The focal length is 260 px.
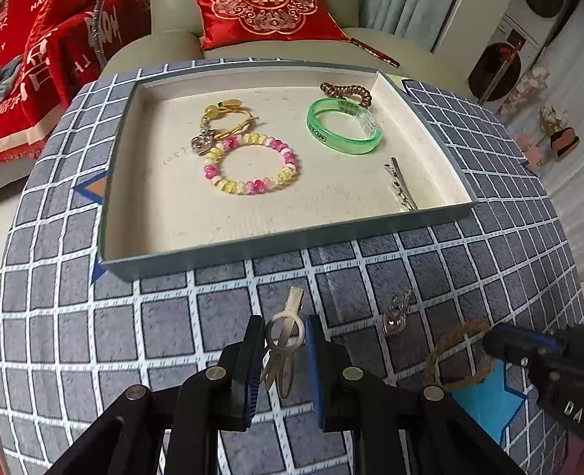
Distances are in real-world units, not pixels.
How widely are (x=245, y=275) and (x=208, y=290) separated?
25mm

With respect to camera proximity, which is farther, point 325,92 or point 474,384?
point 325,92

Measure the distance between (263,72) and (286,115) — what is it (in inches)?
2.62

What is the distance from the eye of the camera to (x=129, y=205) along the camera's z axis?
0.17m

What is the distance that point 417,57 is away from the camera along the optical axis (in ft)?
1.92

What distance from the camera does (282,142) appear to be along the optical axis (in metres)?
0.21

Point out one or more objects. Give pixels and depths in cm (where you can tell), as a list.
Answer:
- gold keychain [222, 120]: 22.7 cm
- pale gold hair clip [286, 334]: 11.9 cm
- silver clip [400, 183]: 21.8 cm
- grey-green tray [282, 244]: 16.1 cm
- brown coil tie [347, 90]
- green bangle [344, 132]

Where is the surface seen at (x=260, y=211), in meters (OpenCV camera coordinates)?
(-0.022, -0.019, 0.187)

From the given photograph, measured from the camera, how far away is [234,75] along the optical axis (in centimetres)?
24.3

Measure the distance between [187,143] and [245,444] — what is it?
9.14 inches

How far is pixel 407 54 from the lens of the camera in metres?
0.59

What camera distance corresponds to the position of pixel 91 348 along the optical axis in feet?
0.41

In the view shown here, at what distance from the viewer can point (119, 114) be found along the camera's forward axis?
0.749 feet

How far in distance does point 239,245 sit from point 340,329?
3.23 inches

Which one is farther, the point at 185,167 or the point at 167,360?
the point at 185,167

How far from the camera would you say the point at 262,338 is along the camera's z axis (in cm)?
9.9

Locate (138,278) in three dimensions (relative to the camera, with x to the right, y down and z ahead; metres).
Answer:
(-0.101, 0.026, 0.151)

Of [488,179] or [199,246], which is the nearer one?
[199,246]
